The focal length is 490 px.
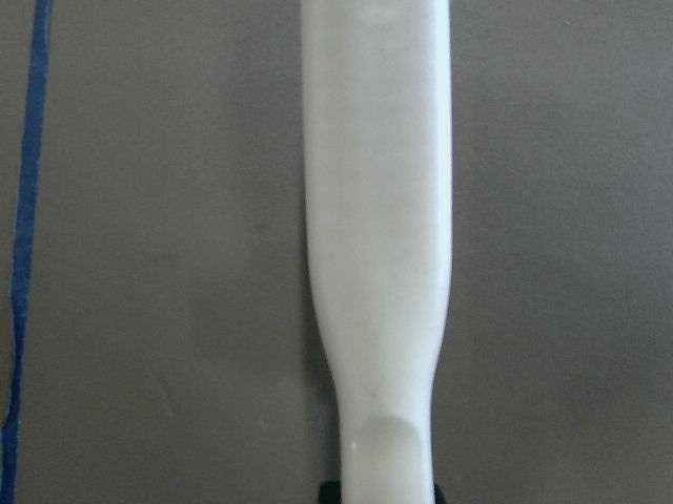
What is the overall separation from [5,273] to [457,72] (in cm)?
24.0

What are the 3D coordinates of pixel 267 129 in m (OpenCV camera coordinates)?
(-0.034, -0.058, 0.233)

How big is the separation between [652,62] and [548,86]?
49 millimetres

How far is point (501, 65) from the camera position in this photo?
0.228 metres

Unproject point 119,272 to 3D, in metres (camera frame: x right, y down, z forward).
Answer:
(-0.106, 0.011, 0.235)

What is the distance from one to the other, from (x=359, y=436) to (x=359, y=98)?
9.7 centimetres

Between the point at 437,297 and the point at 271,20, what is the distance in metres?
0.168

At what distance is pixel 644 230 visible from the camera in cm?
22.2

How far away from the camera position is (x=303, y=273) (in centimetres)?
23.0

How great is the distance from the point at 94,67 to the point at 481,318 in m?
0.223

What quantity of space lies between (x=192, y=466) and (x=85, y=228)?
0.126 m

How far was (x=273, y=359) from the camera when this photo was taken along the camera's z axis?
0.752 feet

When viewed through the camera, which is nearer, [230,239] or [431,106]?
[431,106]

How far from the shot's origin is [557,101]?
22.6 cm

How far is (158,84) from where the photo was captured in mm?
237

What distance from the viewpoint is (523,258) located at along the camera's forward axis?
8.85 inches

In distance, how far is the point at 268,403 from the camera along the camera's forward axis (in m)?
0.229

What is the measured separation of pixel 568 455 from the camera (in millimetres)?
221

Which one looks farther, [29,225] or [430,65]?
[29,225]

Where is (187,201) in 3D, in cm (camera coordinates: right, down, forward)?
(-7.2, -2.4, 23.4)

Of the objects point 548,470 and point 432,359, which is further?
point 548,470
